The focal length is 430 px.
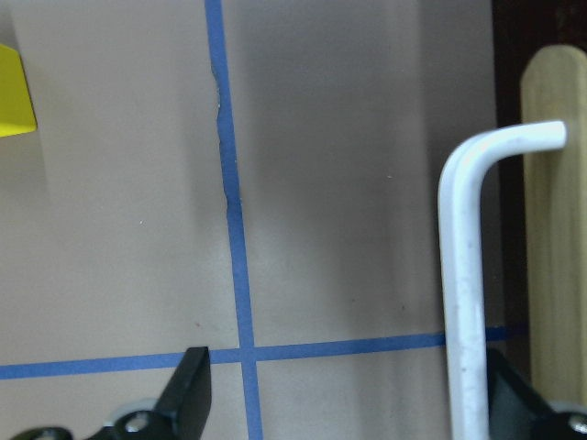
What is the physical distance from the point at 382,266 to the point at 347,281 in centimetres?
2.6

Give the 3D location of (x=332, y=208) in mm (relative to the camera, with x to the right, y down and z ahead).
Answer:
(23, -8, 273)

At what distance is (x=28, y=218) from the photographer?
0.268 meters

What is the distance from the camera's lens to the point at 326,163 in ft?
0.882

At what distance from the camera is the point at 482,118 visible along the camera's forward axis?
269mm

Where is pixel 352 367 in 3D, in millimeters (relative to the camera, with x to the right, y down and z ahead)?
(38, 99, 288)

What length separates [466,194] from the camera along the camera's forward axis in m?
0.153

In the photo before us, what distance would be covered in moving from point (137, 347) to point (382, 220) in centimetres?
18.2

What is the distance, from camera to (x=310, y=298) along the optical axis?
280 mm

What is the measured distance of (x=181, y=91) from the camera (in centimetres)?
26.0

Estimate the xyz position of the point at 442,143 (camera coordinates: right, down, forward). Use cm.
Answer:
(9.3, -5.0, 27.0)

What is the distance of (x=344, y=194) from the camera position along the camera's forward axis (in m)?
0.272

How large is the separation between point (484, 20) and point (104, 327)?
311mm

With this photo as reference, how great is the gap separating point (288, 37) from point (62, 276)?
0.208 meters

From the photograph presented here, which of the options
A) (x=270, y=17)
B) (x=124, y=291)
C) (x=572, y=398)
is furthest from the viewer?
(x=124, y=291)

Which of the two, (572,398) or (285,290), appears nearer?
(572,398)

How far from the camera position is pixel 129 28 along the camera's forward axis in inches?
9.99

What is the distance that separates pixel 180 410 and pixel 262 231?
0.166 metres

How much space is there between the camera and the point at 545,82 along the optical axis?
17.4 centimetres

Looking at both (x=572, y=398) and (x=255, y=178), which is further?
(x=255, y=178)

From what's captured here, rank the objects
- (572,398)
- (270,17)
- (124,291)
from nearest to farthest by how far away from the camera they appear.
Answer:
(572,398), (270,17), (124,291)

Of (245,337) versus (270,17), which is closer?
(270,17)

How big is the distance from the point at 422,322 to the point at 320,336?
6.9 centimetres
